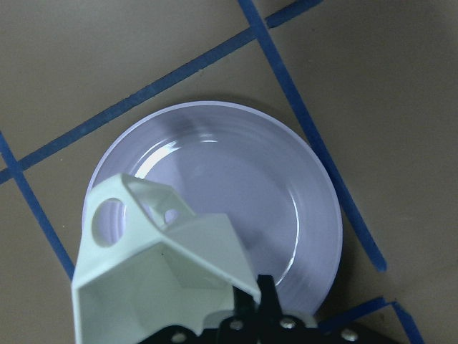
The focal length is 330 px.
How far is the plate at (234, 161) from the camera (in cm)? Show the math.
Real size ≈ 18.2 cm
Edges: (132, 126), (340, 250)
Size in pixels = √((340 − 132)² + (250 − 126)²) = 242 px
Depth = focal length × real size / size in pixels = 330 × 18.2 / 242 = 24.8 cm
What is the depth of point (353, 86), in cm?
25.3
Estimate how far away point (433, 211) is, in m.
0.26
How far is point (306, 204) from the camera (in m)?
0.26
